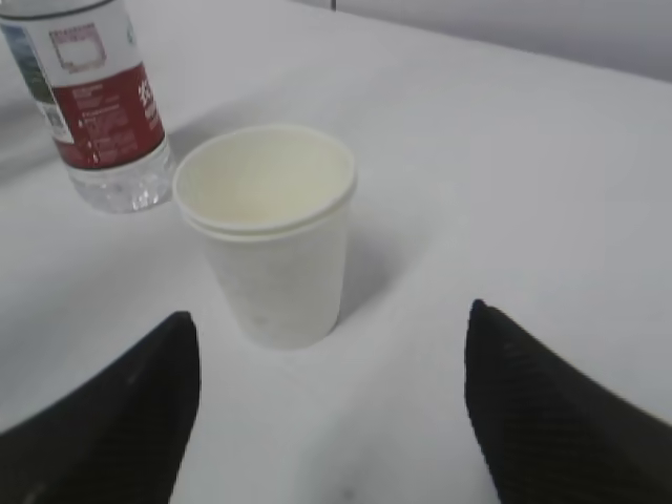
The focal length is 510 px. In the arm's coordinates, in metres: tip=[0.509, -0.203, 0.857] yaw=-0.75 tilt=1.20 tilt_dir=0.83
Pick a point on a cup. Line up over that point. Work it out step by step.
Cup: at (268, 232)
Where the gripper would land: (336, 494)
Offset right in the picture ~ -0.023 m
Offset up in the picture ~ 0.069 m
Picture right, in the arm's axes = (cos(yaw), sin(yaw)) = (cos(-0.75), sin(-0.75)) = (0.732, -0.682)
Picture up, in the arm's axes = (-sin(yaw), cos(yaw)) = (0.682, 0.732)
Move = offset right * picture right + offset up * picture up = -0.023 * (0.732, -0.682) + 0.069 * (0.682, 0.732) = (0.030, 0.066) m
Goal = tip + move = (0.509, -0.203) + (0.030, 0.066) = (0.539, -0.137) m
Length of the move = sqrt(0.030**2 + 0.066**2) = 0.072 m
Lined up before the move (within 0.02 m)? 0.072 >= 0.02, so no
